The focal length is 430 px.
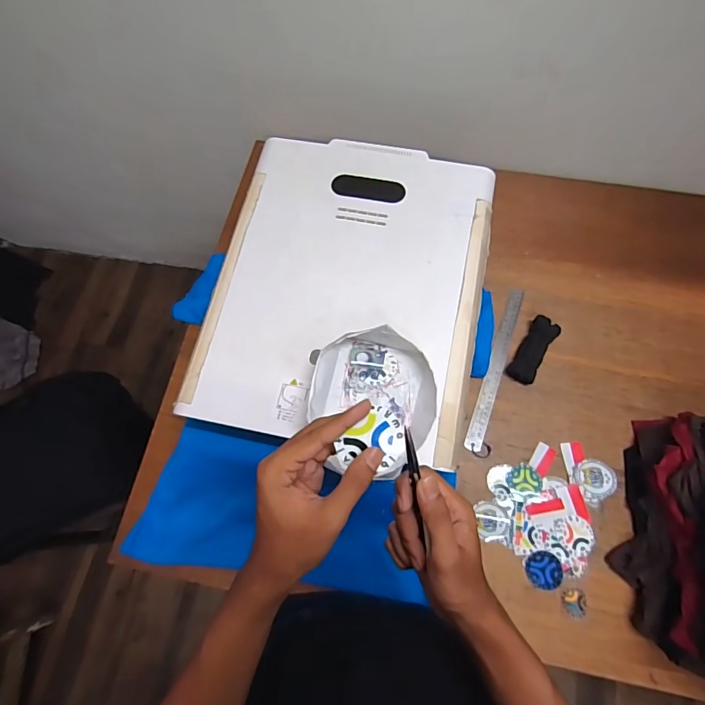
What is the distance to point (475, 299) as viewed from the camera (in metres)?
0.644

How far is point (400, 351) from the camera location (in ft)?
1.987

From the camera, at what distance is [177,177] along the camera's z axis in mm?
1646

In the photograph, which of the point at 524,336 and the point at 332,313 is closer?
the point at 332,313

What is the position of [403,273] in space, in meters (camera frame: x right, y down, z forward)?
(0.078, -0.122, 0.654)

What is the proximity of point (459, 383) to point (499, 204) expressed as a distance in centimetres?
48.7

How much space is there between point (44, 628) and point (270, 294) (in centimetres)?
141.0

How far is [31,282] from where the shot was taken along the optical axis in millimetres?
1791

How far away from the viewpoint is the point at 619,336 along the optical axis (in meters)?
0.783

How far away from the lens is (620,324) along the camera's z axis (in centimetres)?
79.2

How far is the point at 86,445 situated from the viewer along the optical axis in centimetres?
107.6

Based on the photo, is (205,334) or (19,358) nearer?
(205,334)

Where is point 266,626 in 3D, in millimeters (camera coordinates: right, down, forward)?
(-67, 213, 331)

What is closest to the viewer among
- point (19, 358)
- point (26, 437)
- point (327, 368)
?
point (327, 368)

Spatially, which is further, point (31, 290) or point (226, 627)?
point (31, 290)

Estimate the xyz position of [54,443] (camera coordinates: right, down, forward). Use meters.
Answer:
(-0.731, 0.224, 1.045)

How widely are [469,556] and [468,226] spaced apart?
0.500 m

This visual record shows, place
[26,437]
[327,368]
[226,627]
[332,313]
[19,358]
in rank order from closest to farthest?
[226,627] → [327,368] → [332,313] → [26,437] → [19,358]

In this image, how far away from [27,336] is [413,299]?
1.732 m

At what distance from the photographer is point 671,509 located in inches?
24.56

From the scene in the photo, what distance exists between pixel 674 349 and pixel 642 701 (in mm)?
1155

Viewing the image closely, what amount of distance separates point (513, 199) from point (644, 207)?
258 mm

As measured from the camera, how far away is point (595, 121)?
0.863 metres
